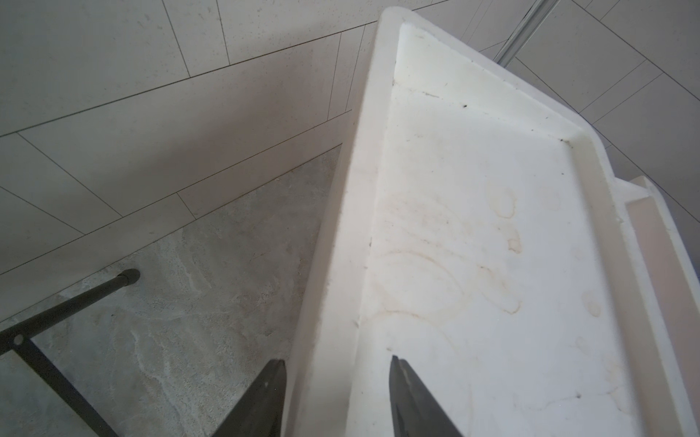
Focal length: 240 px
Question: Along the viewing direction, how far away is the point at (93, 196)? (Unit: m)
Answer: Roughly 0.235 m.

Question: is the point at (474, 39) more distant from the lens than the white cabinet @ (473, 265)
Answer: yes

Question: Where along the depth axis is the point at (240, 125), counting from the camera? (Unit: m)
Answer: Estimated at 0.283 m.

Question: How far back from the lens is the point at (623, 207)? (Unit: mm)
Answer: I'd estimate 170 mm.

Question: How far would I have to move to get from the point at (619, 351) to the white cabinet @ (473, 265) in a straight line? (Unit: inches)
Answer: The distance is about 3.8 in.

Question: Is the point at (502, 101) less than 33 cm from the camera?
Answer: yes

